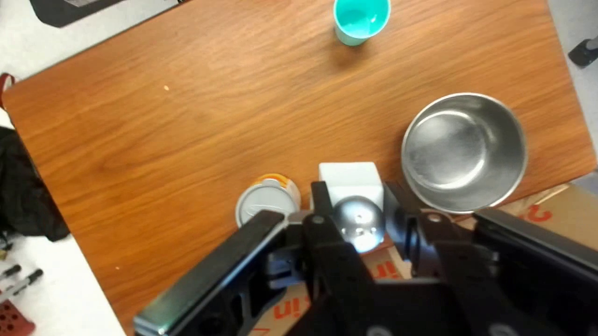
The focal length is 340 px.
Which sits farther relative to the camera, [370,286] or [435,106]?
[435,106]

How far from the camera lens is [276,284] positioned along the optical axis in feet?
0.396

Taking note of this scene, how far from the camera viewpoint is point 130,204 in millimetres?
407

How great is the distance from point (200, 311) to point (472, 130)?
0.371 m

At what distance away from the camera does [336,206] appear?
0.178m

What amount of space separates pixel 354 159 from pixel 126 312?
13.53 inches

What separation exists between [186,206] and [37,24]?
1080 mm

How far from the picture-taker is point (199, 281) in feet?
0.308

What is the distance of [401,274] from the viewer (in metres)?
0.391

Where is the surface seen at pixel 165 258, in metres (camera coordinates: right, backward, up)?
(-0.163, -0.418, -0.109)

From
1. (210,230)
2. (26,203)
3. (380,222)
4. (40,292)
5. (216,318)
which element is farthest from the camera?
(40,292)

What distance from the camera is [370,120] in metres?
0.385

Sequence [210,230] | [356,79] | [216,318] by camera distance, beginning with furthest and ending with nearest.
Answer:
1. [210,230]
2. [356,79]
3. [216,318]

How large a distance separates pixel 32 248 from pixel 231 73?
3.998 feet

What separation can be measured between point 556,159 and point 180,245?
1.454 ft

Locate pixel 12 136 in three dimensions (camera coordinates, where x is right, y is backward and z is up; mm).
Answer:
(-919, -1101, 105)

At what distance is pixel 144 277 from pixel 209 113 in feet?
0.725

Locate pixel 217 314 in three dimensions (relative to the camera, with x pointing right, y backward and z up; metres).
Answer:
(-0.020, -0.085, -0.036)

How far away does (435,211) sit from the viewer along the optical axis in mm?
132

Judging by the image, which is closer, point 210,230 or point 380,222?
point 380,222

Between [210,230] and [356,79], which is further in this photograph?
[210,230]

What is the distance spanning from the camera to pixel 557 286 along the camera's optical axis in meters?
0.099

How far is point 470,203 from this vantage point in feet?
1.165
